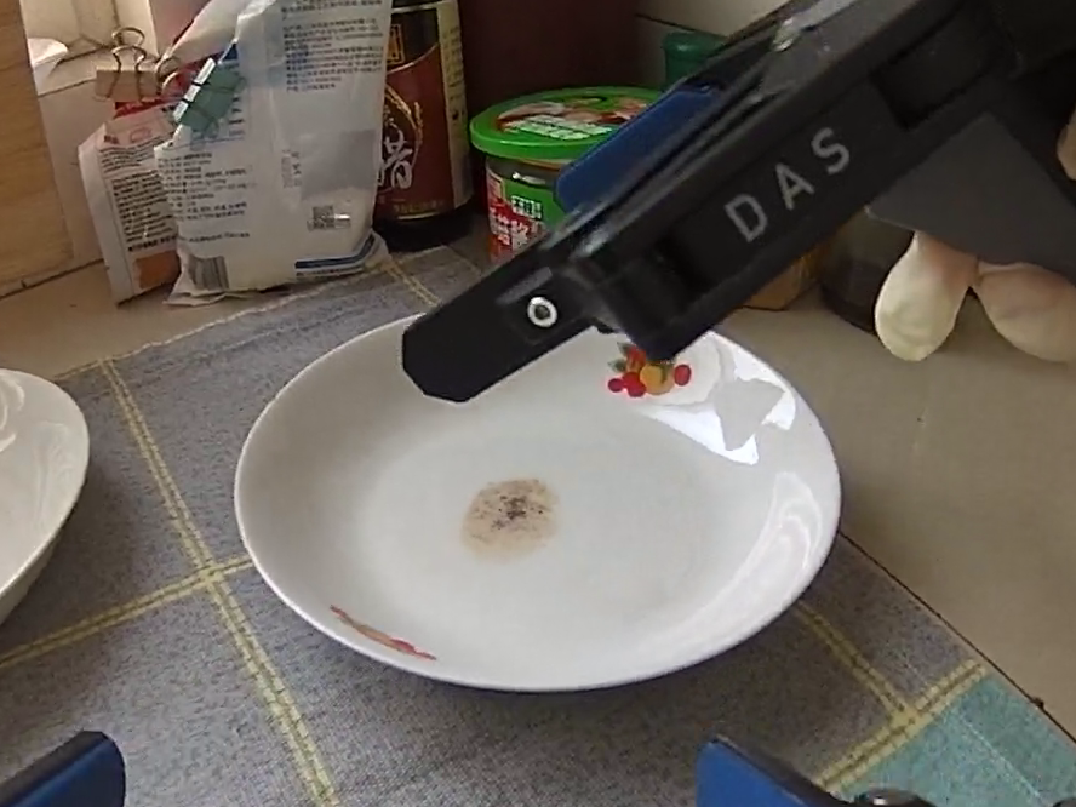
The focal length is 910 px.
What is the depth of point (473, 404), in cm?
33.1
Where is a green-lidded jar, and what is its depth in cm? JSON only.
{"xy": [527, 137], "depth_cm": 35.9}
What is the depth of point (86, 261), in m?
0.484
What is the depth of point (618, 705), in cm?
23.5
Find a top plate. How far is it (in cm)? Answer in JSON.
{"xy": [607, 520], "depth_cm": 28.2}
